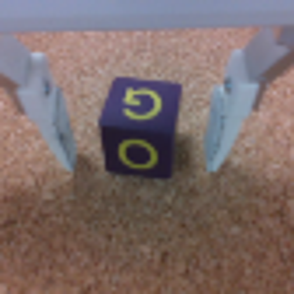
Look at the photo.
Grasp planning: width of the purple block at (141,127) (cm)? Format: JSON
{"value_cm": 3.1}

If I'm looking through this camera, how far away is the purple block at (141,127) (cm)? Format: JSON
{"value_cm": 16.3}

